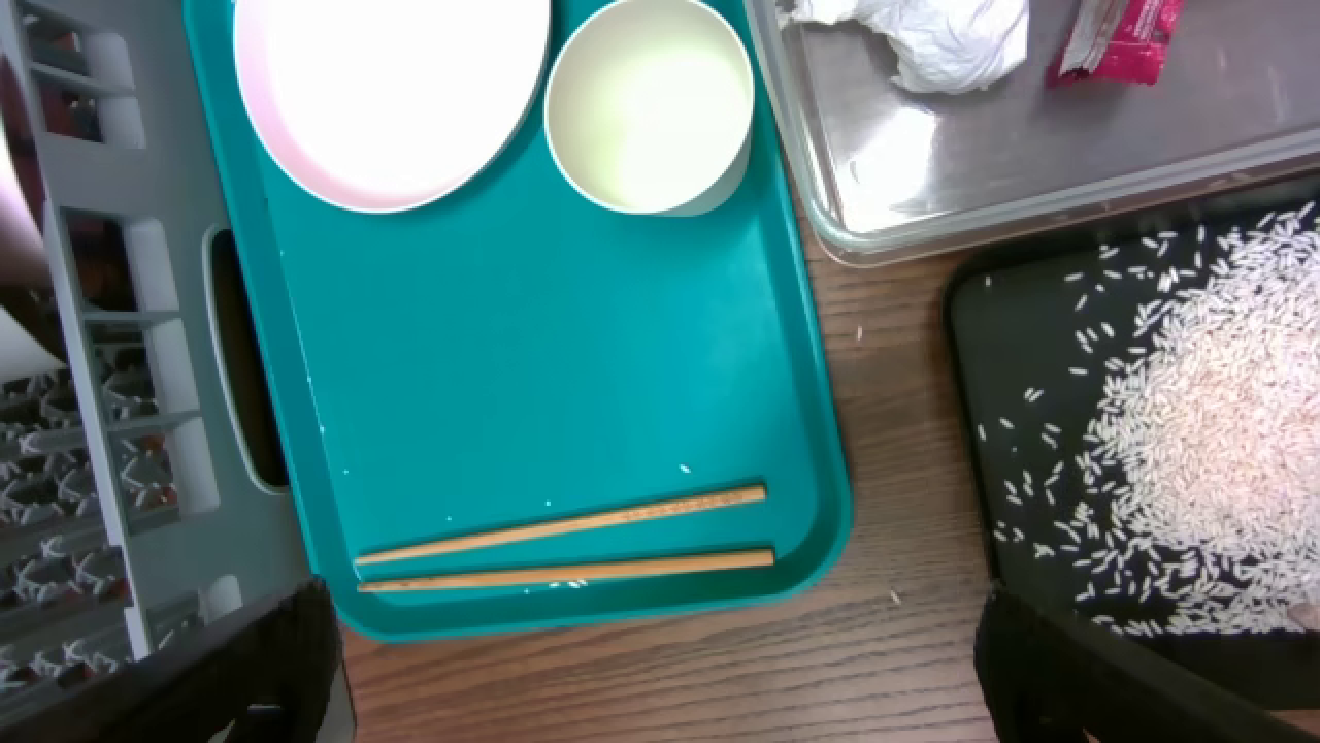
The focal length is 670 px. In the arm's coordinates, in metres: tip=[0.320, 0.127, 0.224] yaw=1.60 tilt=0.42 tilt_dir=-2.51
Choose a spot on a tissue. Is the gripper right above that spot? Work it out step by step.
Tissue: pixel (955, 38)
Spot straight below the gripper: (776, 401)
Gap right in the image ≈ 0.067 m
Gap up in the image ≈ 0.145 m
Image right, in the arm's axes = (cos(yaw), sin(yaw)) = (cos(1.60), sin(1.60)) = (-0.029, 1.000)
Image up, in the arm's axes = (-sin(yaw), cos(yaw)) = (-1.000, -0.029)
Move = gap right * image right + gap up * image up = 0.067 * (-0.029, 1.000) + 0.145 * (-1.000, -0.029) = (-0.147, 0.063) m
Target = tip + move = (0.320, 0.127) + (-0.147, 0.063) = (0.173, 0.190) m
Distance to move = sqrt((-0.147)^2 + 0.063^2) = 0.160 m
Lined up (within 0.02 m)? 0.160 >= 0.02, so no
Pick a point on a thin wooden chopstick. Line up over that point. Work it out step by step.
Thin wooden chopstick: pixel (749, 494)
Spot straight below the gripper: (776, 401)
Gap right in the image ≈ -0.011 m
Gap up in the image ≈ -0.045 m
Image right, in the arm's axes = (cos(yaw), sin(yaw)) = (cos(1.60), sin(1.60)) = (-0.029, 1.000)
Image up, in the arm's axes = (-sin(yaw), cos(yaw)) = (-1.000, -0.029)
Move = gap right * image right + gap up * image up = -0.011 * (-0.029, 1.000) + (-0.045) * (-1.000, -0.029) = (0.045, -0.010) m
Target = tip + move = (0.320, 0.127) + (0.045, -0.010) = (0.365, 0.117) m
Distance to move = sqrt(0.045^2 + (-0.010)^2) = 0.046 m
Lined up to begin with (within 0.02 m)? 0.046 >= 0.02, so no
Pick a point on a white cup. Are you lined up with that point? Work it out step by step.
White cup: pixel (652, 89)
Spot straight below the gripper: (776, 401)
Gap right in the image ≈ -0.040 m
Gap up in the image ≈ 0.122 m
Image right, in the arm's axes = (cos(yaw), sin(yaw)) = (cos(1.60), sin(1.60)) = (-0.029, 1.000)
Image up, in the arm's axes = (-sin(yaw), cos(yaw)) = (-1.000, -0.029)
Move = gap right * image right + gap up * image up = -0.040 * (-0.029, 1.000) + 0.122 * (-1.000, -0.029) = (-0.121, -0.044) m
Target = tip + move = (0.320, 0.127) + (-0.121, -0.044) = (0.199, 0.083) m
Distance to move = sqrt((-0.121)^2 + (-0.044)^2) = 0.129 m
Lined up (within 0.02 m)? 0.129 >= 0.02, so no
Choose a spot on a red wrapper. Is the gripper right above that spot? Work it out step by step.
Red wrapper: pixel (1116, 50)
Spot straight below the gripper: (776, 401)
Gap right in the image ≈ 0.118 m
Gap up in the image ≈ 0.133 m
Image right, in the arm's axes = (cos(yaw), sin(yaw)) = (cos(1.60), sin(1.60)) = (-0.029, 1.000)
Image up, in the arm's axes = (-sin(yaw), cos(yaw)) = (-1.000, -0.029)
Move = gap right * image right + gap up * image up = 0.118 * (-0.029, 1.000) + 0.133 * (-1.000, -0.029) = (-0.136, 0.114) m
Target = tip + move = (0.320, 0.127) + (-0.136, 0.114) = (0.184, 0.241) m
Distance to move = sqrt((-0.136)^2 + 0.114^2) = 0.177 m
Lined up (within 0.02 m)? 0.177 >= 0.02, so no
